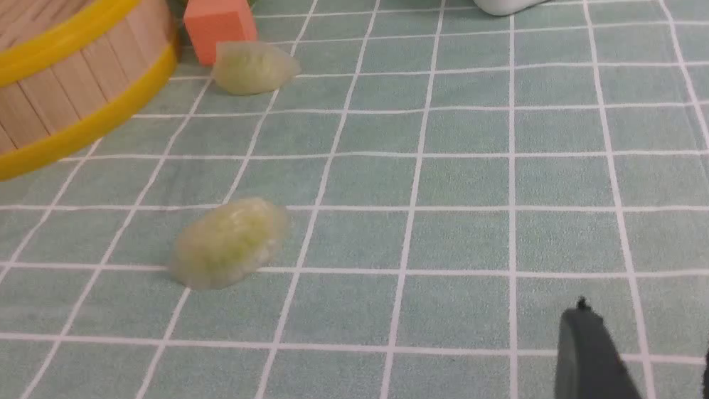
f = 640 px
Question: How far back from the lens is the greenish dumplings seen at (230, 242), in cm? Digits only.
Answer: 29.0

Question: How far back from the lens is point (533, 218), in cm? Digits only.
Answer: 29.5

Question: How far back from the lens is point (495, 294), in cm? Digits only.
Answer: 26.7

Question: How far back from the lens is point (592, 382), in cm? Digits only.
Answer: 8.7

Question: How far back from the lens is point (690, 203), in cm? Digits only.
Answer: 28.6

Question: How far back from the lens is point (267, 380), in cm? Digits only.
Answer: 25.7

